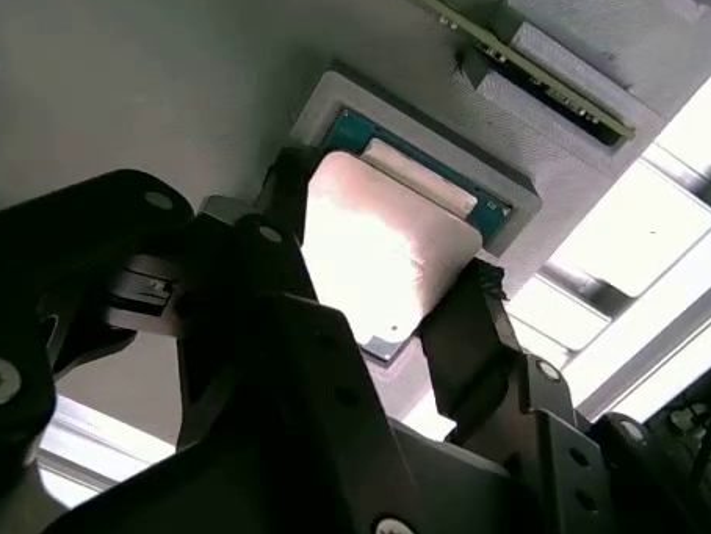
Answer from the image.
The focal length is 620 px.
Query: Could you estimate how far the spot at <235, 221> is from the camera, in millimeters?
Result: roughly 115mm
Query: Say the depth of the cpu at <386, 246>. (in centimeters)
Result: roughly 14.8cm
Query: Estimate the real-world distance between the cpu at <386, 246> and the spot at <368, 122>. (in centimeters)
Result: roughly 2.9cm
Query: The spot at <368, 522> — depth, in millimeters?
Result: roughly 62mm
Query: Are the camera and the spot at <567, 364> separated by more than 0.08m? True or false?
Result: true
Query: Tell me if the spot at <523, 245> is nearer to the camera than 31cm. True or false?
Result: true
